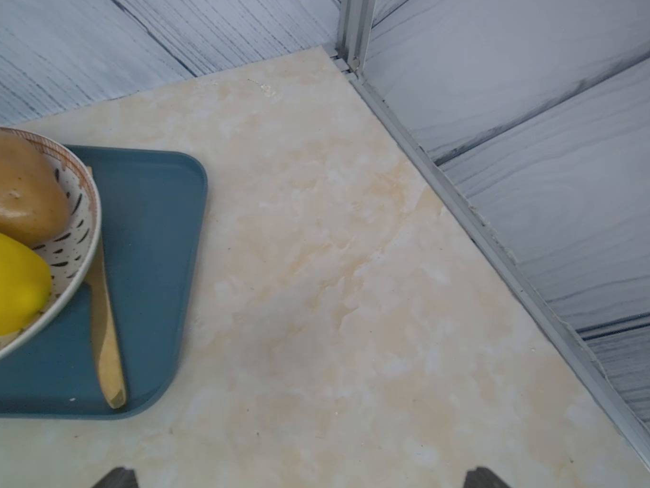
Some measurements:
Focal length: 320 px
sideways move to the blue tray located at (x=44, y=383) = Left: 7 inches.
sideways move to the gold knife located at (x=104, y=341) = Left: 6 inches.
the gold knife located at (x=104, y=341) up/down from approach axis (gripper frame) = Down: 2 inches.
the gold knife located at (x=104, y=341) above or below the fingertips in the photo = Above.
